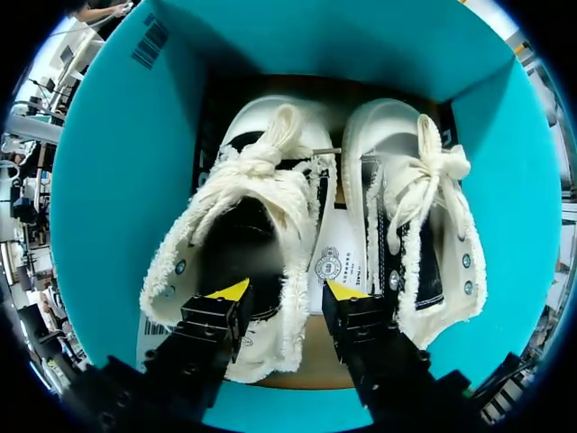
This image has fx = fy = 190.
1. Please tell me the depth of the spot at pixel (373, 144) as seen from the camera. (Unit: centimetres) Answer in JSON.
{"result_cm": 11.6}
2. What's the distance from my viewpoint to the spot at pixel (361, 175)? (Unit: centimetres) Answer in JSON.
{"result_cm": 12.6}
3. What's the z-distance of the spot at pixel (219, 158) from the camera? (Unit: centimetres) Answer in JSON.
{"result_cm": 11.4}
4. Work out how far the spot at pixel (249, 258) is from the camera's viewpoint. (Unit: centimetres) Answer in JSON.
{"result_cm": 11.1}
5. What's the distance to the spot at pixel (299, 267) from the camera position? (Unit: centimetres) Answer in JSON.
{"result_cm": 8.5}
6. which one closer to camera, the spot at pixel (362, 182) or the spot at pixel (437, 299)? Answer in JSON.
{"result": "spot at pixel (437, 299)"}
